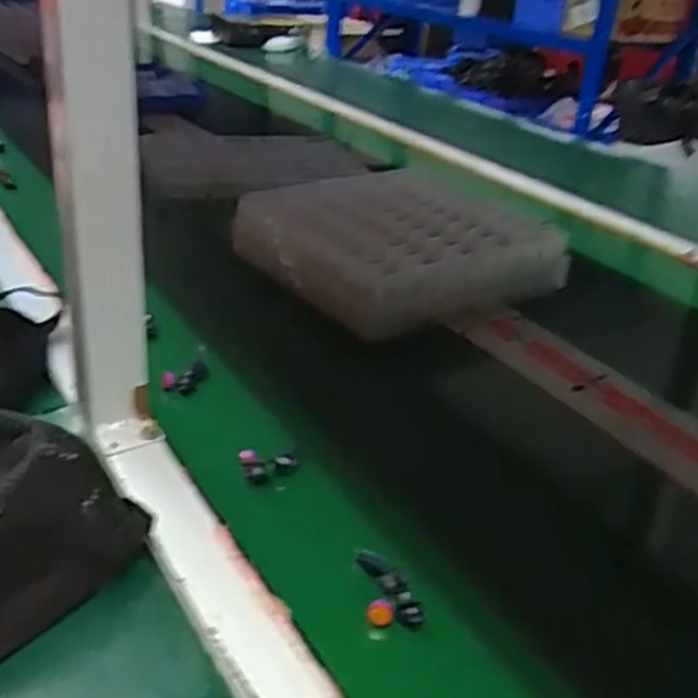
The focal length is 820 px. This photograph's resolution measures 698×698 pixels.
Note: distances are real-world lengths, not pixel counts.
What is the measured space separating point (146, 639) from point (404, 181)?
0.623 m

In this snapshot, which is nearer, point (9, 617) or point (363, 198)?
point (9, 617)

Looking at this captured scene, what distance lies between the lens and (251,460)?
1.796 ft

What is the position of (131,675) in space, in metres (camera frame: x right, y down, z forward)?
(-0.106, 0.159, 0.403)

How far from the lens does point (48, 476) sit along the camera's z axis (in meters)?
0.432

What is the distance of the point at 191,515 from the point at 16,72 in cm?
169.0

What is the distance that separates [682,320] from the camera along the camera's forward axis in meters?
1.006

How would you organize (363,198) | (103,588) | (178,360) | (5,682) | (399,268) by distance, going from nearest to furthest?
(5,682) → (103,588) → (178,360) → (399,268) → (363,198)

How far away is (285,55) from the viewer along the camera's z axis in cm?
227.2

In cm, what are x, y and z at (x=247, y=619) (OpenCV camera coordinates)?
(-5.4, 14.3, 43.4)

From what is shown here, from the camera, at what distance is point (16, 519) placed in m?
0.416

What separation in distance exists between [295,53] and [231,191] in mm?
1429

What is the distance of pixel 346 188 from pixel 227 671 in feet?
2.011

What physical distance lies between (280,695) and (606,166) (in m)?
1.764

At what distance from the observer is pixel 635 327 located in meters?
1.037

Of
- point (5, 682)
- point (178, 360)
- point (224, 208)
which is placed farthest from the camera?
point (224, 208)

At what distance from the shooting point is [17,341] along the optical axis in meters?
0.610

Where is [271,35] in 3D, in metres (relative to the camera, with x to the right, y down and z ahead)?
(-0.211, -0.855, 2.227)

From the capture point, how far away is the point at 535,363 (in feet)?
2.306

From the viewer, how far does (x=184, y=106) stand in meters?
1.518

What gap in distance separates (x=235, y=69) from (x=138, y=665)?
1862mm

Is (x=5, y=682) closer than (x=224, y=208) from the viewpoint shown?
Yes

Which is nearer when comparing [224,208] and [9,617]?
[9,617]
